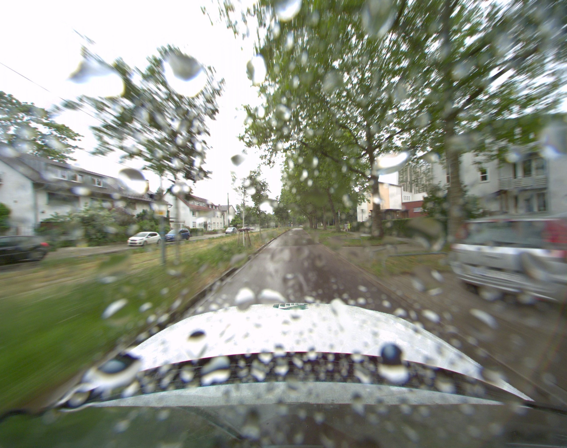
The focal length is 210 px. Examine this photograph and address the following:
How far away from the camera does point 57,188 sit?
21.7m

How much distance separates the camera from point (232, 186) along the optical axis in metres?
13.6

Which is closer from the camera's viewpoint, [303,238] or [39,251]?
[39,251]

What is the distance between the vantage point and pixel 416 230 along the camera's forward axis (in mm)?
16157

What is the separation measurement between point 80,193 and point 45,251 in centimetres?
1541

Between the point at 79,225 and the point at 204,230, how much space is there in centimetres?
3008

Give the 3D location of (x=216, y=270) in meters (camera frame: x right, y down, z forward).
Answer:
(-2.28, 1.51, 6.79)

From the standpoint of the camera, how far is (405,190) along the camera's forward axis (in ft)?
219

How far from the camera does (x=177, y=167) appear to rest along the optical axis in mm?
5606

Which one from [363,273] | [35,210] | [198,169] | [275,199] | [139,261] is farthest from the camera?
[275,199]

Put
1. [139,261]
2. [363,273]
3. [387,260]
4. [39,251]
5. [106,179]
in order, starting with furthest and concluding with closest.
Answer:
[106,179], [39,251], [139,261], [387,260], [363,273]

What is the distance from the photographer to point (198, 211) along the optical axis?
54613 mm

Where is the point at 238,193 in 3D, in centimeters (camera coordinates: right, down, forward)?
(-307, -179, 1336)

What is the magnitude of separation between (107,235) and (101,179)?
35.9 ft

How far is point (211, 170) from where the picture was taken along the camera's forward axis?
6227 millimetres

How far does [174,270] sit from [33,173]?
26822 millimetres

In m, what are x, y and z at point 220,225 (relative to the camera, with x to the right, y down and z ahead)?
(-21.71, 0.86, 69.02)

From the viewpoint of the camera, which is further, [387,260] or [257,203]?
[257,203]

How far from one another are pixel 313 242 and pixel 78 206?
27.1 meters

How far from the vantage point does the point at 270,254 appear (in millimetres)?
11138

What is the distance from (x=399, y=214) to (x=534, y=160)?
13.1 m

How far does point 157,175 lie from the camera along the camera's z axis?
5.70m

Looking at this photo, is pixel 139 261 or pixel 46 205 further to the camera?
pixel 46 205
